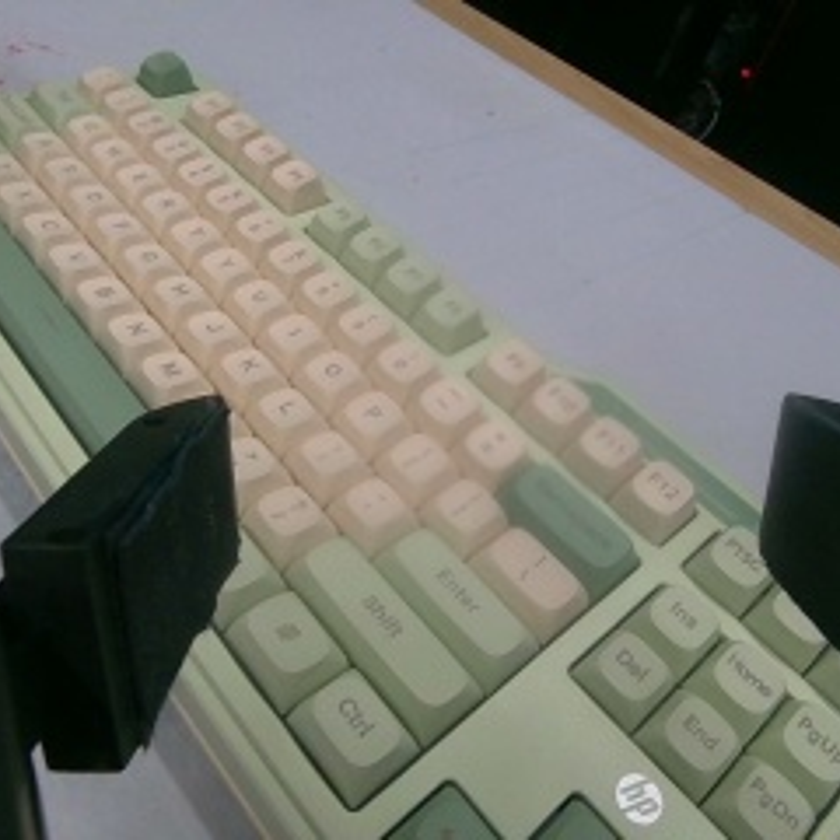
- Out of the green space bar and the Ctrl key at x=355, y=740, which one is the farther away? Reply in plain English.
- Between the green space bar and the Ctrl key at x=355, y=740, the one lying at greater depth is the green space bar.
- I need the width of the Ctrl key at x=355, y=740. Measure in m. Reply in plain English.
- Edge to edge, the Ctrl key at x=355, y=740 spans 0.017 meters.
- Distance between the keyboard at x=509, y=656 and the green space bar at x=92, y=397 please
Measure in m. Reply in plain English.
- The vector from the keyboard at x=509, y=656 to the green space bar at x=92, y=397 has a length of 0.123 meters.
